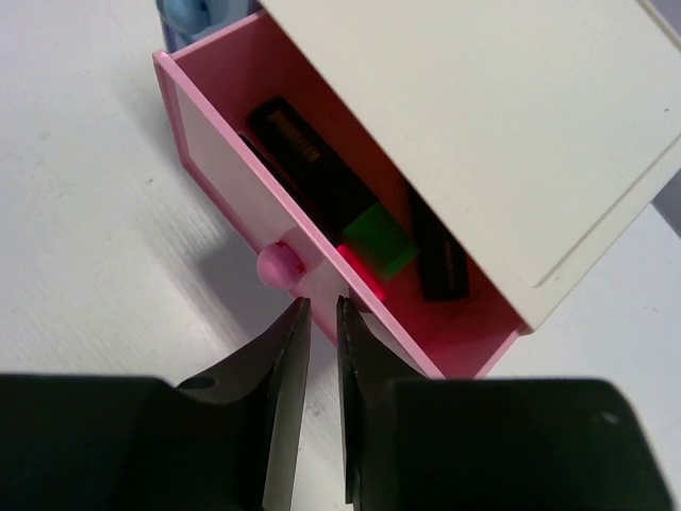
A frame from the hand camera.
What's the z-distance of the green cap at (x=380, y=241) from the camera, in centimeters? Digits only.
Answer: 20.3
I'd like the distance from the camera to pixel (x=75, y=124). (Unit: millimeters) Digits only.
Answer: 274
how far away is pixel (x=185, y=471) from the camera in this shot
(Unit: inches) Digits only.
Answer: 1.7
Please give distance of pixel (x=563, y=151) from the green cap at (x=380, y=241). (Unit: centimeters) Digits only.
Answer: 8.6
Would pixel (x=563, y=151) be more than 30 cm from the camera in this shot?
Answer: No.
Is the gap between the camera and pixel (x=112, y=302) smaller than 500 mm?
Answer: Yes.
